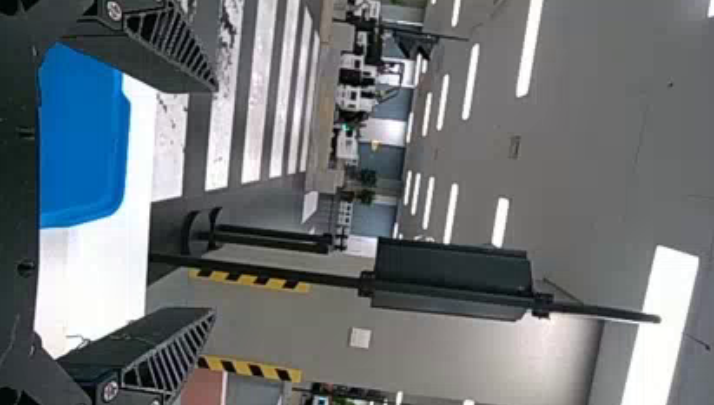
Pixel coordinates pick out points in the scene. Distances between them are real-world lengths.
The straight-line distance between the point at <619, 334> and the point at <495, 272> is 4 ft.
The straight-line distance between the point at <443, 296> and the point at <271, 225> is 11 ft.
The straight-line distance between the point at <575, 254> and the point at <384, 252> is 6 ft.
The depth of the point at <575, 254> is 9 ft.
